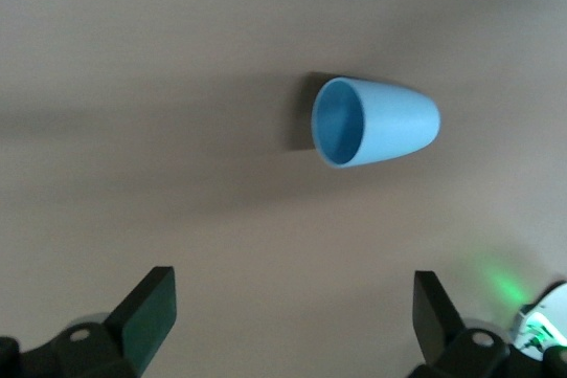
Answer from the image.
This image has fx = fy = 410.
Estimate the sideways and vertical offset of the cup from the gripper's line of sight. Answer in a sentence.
Aligning the claw with the cup in the end effector's frame takes 47 mm right and 62 mm up.
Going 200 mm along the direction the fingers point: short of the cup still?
no
